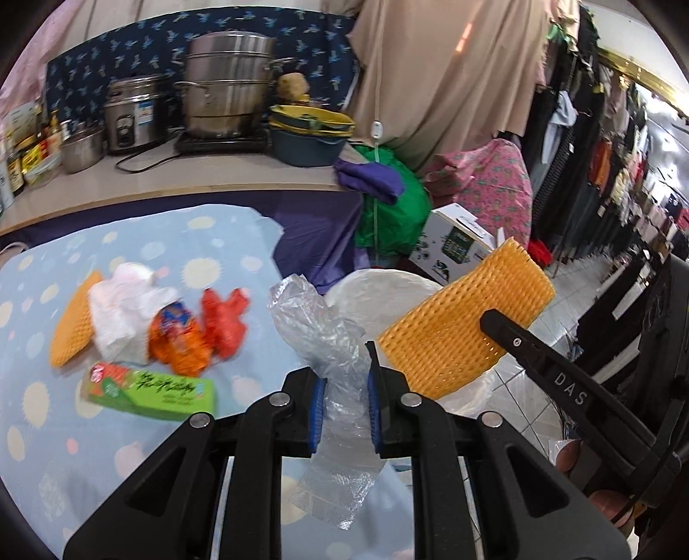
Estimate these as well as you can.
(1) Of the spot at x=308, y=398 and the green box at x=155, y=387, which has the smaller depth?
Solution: the spot at x=308, y=398
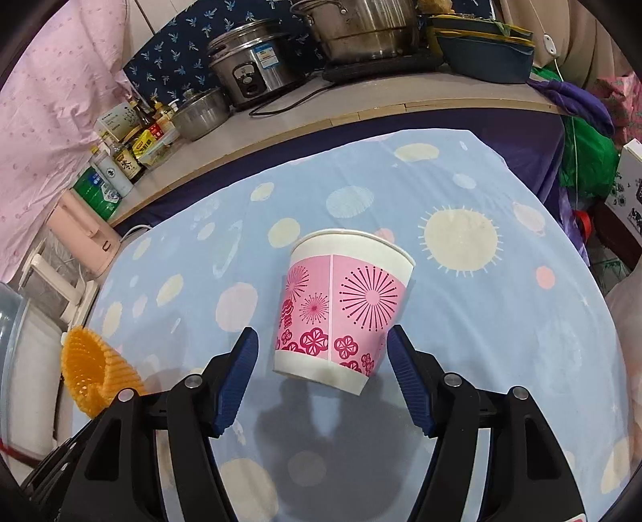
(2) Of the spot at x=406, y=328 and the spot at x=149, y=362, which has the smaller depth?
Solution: the spot at x=406, y=328
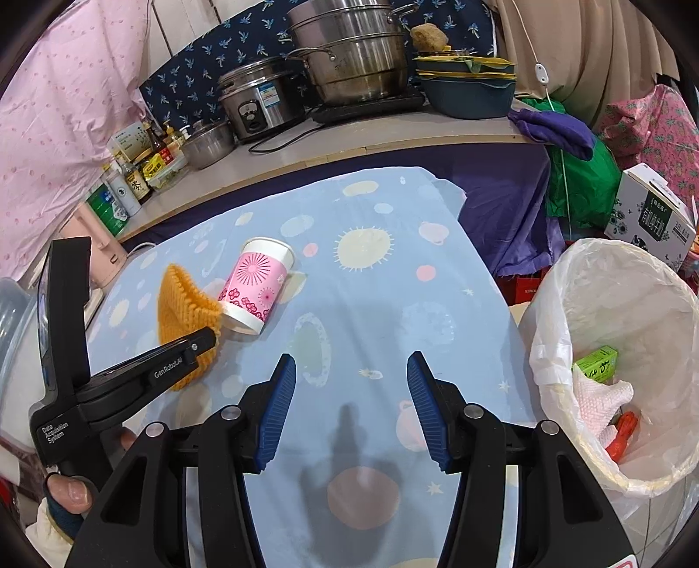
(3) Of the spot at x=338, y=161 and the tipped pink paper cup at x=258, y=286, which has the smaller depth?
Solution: the tipped pink paper cup at x=258, y=286
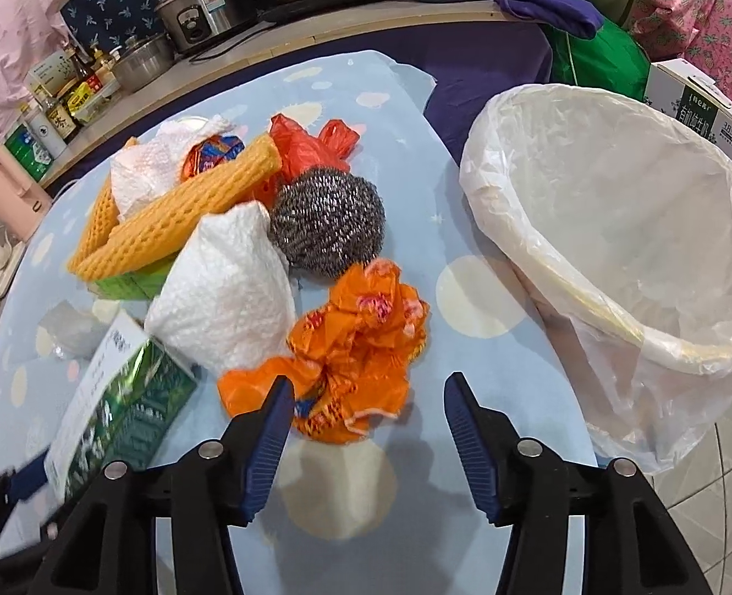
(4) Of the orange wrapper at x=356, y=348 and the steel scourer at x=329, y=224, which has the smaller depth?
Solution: the orange wrapper
